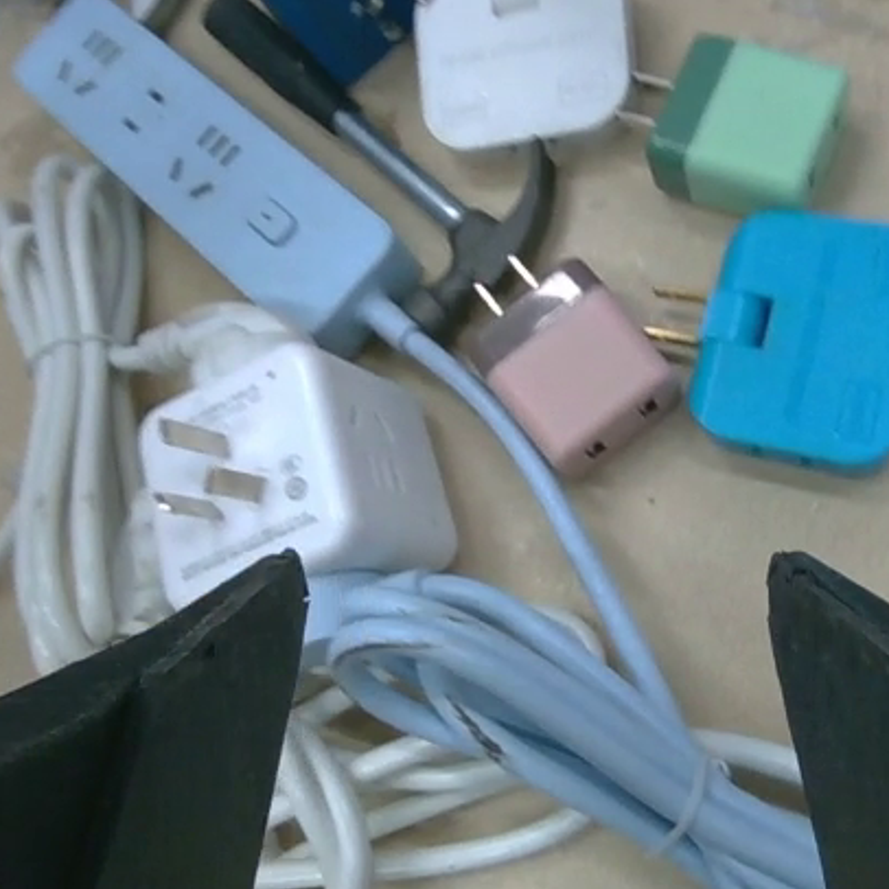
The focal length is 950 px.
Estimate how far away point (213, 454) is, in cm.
22.9
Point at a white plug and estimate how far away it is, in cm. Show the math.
Location: (290, 456)
Endpoints: (148, 486), (429, 444)
Span in pixels = √((429 − 148)² + (486 − 444)²) = 284 px
Physical span ≈ 7.3 cm
Depth = focal length × physical span ÷ span in pixels = 950 × 7.3 ÷ 284 = 24.4 cm
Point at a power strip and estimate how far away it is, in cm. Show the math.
Location: (263, 213)
Endpoints: (173, 226), (259, 121)
Span in pixels = √((259 − 173)² + (226 − 121)²) = 136 px
Physical span ≈ 4.2 cm
Depth = focal length × physical span ÷ span in pixels = 950 × 4.2 ÷ 136 = 29.3 cm
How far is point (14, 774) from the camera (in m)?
0.069
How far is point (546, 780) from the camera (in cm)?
21.1
